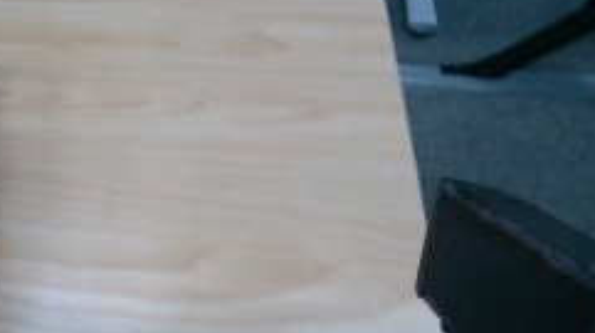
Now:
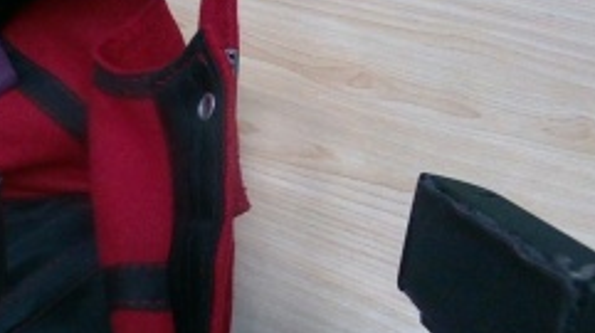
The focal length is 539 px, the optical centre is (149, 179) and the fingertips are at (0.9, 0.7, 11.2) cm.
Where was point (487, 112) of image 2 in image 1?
[185, 41]
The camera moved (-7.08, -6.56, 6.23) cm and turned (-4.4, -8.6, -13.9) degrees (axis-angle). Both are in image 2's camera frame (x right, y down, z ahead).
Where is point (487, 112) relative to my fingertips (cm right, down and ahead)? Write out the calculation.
Match in image 1: (185, 41)
Lens distortion: small
With the camera's turn undone = (185, 41) rotated by (4.4, 8.6, 13.9) degrees = (308, 15)
Parallax in x = 308 - 487 = -179 px
Pixels from centre = 308 - 149 = 159 px
Depth = (focal length × move right - pixels from centre × move ahead) / parallax = (539 × (-7.08) - 159 × 6.23) / (-179) = (-3816.12 - 990.57) / (-179) = -4806.69 / (-179) = 26.9 cm
Right of the camera = (x - centre x) × depth / focal length = (487 - 149) × 26.9 / 539 = 16.9 cm
Down from the camera = (y - centre y) × depth / focal length = (112 - 179) × 26.9 / 539 = -3.3 cm
From the fingertips = (right, down, depth) - fingertips = (16.9, -3.3, 26.9) - (0.9, 0.7, 11.2) = (16.0, -4.0, 15.7) cm
Would the fingertips close on that exact spot? no
